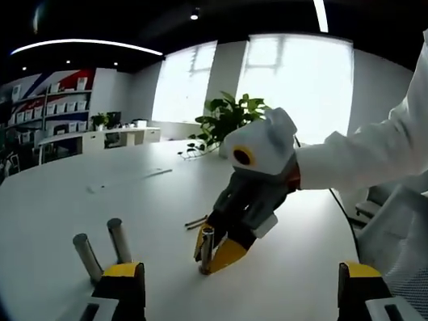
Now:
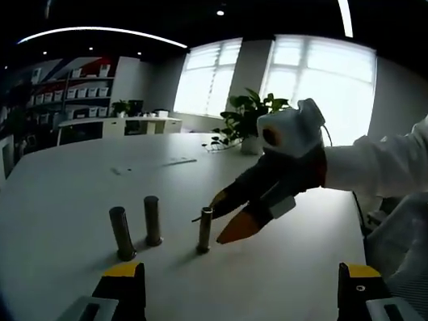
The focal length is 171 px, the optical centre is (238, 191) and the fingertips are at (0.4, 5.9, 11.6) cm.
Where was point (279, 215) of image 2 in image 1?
[263, 234]
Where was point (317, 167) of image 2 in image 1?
[292, 177]
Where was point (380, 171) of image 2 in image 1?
[356, 165]
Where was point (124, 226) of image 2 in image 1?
[89, 254]
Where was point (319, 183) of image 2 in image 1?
[295, 187]
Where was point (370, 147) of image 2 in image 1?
[342, 142]
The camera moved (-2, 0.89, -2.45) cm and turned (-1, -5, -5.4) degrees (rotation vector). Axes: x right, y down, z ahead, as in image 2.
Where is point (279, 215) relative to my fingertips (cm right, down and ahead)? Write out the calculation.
Match in image 1: (263, 234)
Lens distortion: too large to triangulate
Depth by eye ≈ 20.2 cm
Right of the camera ≈ 5.0 cm
Down from the camera ≈ 2.9 cm
Offset = (right, down, depth) - fingertips = (5.0, 2.9, 20.2) - (0.4, 5.9, 11.6) = (4.6, -3.0, 8.6) cm
Is that point where the fingertips would close? no
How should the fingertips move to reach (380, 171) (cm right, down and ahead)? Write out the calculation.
Match in image 1: (356, 165)
Lens distortion: too large to triangulate
Depth by eye ≈ 18.6 cm
Right of the camera ≈ 20.9 cm
Down from the camera ≈ -2.8 cm
Offset = (right, down, depth) - fingertips = (20.9, -2.8, 18.6) - (0.4, 5.9, 11.6) = (20.5, -8.7, 7.0) cm
Is that point where the fingertips would close? no
